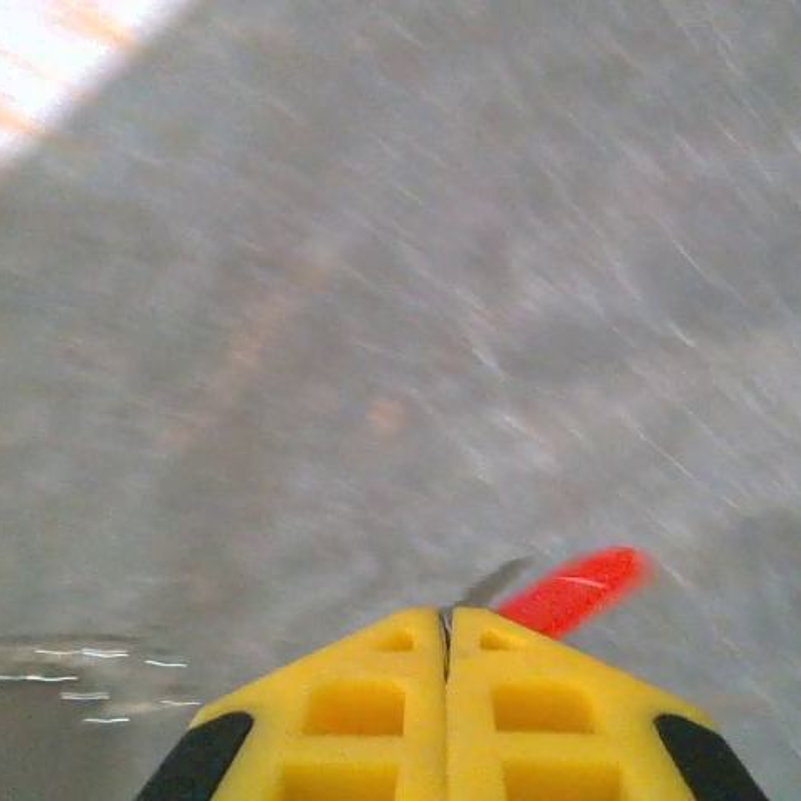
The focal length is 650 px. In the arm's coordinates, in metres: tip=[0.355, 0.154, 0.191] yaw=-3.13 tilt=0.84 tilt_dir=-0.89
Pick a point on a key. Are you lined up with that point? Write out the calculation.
Key: at (576, 591)
Spot straight below the gripper: (722, 563)
Offset right in the picture ~ -0.054 m
Offset up in the picture ~ -0.013 m
Picture right, in the arm's axes = (cos(yaw), sin(yaw)) = (cos(-3.13), sin(-3.13)) = (-1.000, -0.012)
Picture up, in the arm's axes = (-sin(yaw), cos(yaw)) = (0.012, -1.000)
Move = offset right * picture right + offset up * picture up = -0.054 * (-1.000, -0.012) + (-0.013) * (0.012, -1.000) = (0.054, 0.014) m
Target = tip + move = (0.355, 0.154) + (0.054, 0.014) = (0.409, 0.168) m
Length of the move = sqrt(0.054**2 + 0.014**2) = 0.056 m
Lined up (within 0.02 m)? 0.056 >= 0.02, so no
